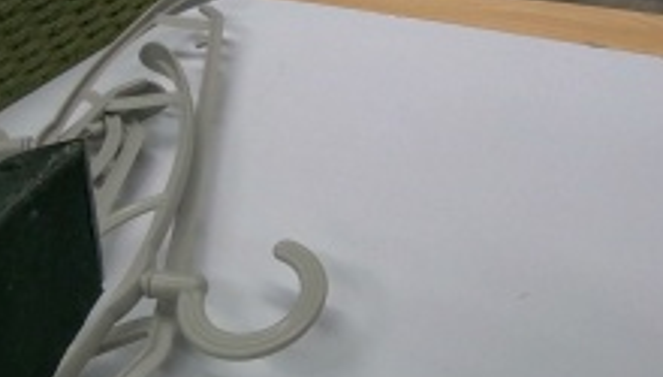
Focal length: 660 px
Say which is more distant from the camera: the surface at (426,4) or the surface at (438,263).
The surface at (426,4)
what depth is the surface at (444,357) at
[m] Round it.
Roughly 0.28 m
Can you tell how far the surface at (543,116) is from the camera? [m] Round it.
Roughly 0.39 m
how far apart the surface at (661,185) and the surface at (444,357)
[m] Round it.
Roughly 0.15 m
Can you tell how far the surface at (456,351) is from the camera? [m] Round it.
Roughly 0.28 m
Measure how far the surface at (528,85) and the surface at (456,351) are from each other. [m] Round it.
Roughly 0.20 m
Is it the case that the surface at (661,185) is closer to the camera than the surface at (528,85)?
Yes
